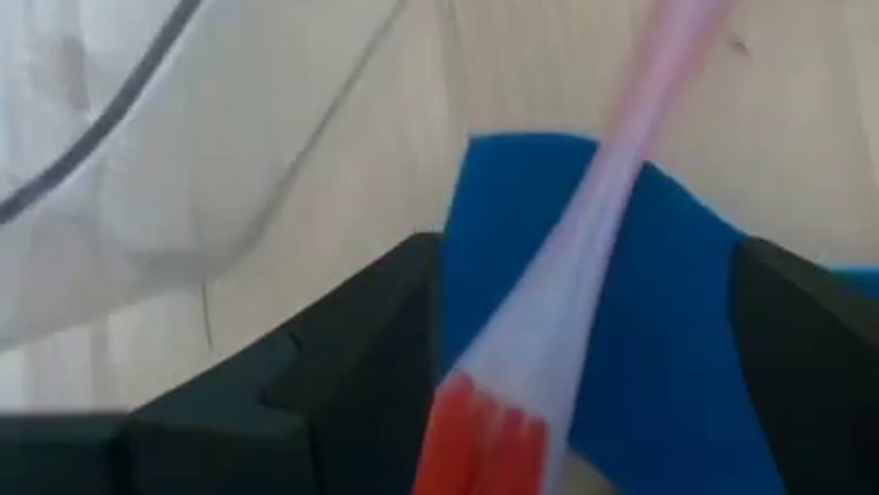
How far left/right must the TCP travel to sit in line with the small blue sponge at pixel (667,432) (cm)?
right: 2.1

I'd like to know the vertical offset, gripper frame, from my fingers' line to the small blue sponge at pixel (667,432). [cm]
down: 5.4

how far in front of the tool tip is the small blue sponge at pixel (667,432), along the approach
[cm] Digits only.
3.0

